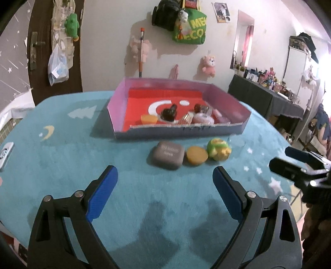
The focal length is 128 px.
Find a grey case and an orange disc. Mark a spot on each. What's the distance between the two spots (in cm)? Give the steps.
Grey case: pixel (167, 155), depth: about 19.2 cm
Orange disc: pixel (197, 155), depth: about 20.2 cm
Gap across the image: about 4.9 cm
Depth gap = 20.2 - 19.2 = 1.0 cm
Straight-line distance = sqrt(gap across the image^2 + depth gap^2) = sqrt(4.9^2 + 1.0^2) = 5.0 cm
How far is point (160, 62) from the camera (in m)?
1.187
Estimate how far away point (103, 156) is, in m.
0.196
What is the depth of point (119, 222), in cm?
11.7
